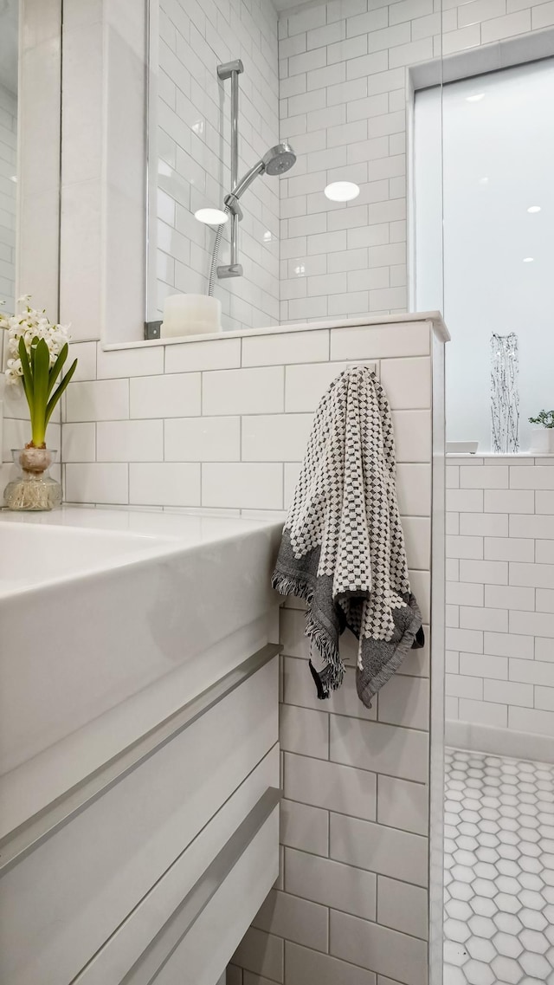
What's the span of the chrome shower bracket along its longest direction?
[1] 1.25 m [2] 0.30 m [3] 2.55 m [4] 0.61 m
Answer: 4
